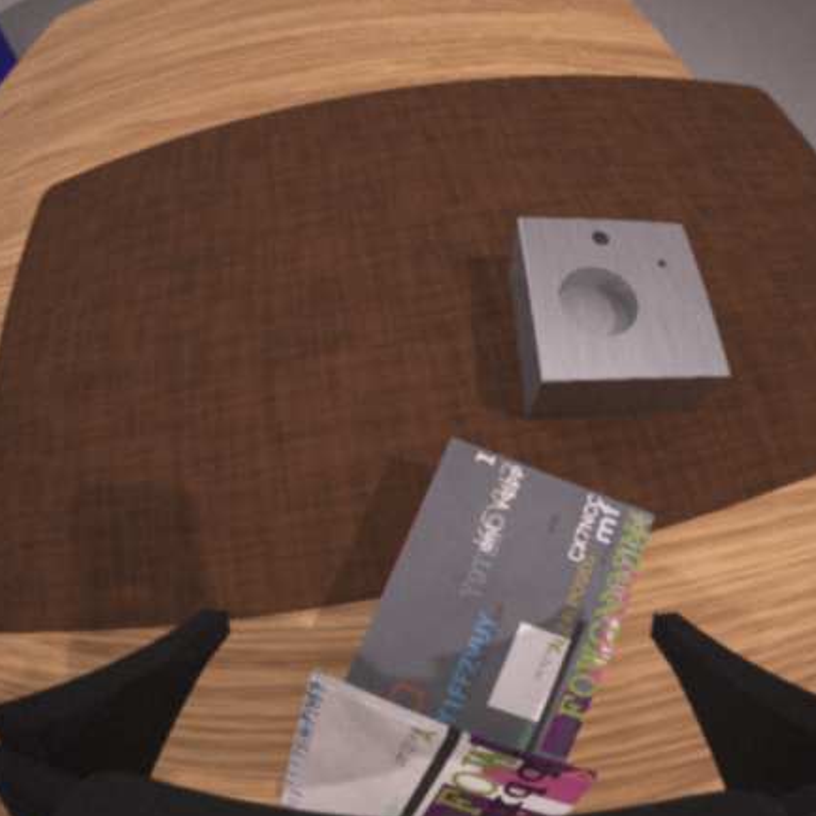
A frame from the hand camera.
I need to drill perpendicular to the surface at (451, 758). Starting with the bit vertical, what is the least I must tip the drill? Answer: 36°
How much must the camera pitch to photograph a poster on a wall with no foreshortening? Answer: 68°
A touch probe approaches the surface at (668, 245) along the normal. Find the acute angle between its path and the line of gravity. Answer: 0°
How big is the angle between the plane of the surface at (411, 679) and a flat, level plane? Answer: 0°
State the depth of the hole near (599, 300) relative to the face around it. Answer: 1.2 centimeters
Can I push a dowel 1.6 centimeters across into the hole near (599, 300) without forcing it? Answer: yes
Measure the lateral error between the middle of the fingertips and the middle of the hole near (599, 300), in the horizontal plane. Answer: 13.0 centimeters
